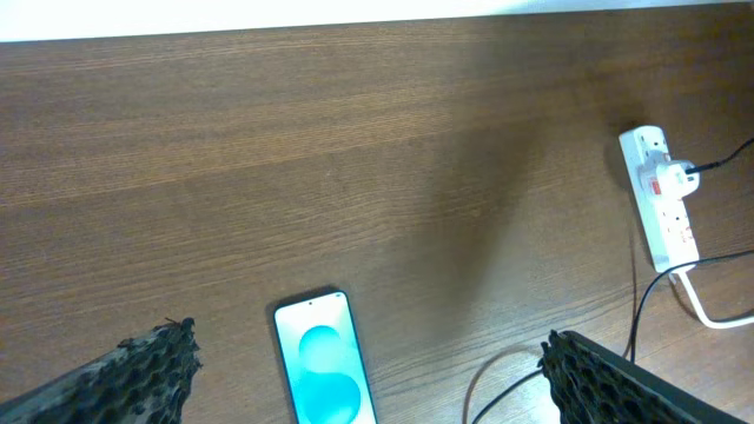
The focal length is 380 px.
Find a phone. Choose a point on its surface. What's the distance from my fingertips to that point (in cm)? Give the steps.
Where the fingertips would meet: at (374, 348), depth ≈ 9.5 cm
Phone: at (328, 384), depth ≈ 37.1 cm
Forward = object depth - fingertip depth = 37.1 - 9.5 = 27.6 cm
Right of the fingertips ≈ -4.7 cm
Down from the fingertips ≈ 13.3 cm
Straight-line distance = √(forward² + right² + down²) = √(27.6² + (-4.7)² + 13.3²) = 31.0 cm
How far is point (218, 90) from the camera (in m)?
0.389
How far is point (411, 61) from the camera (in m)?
0.463
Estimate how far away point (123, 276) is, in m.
0.341
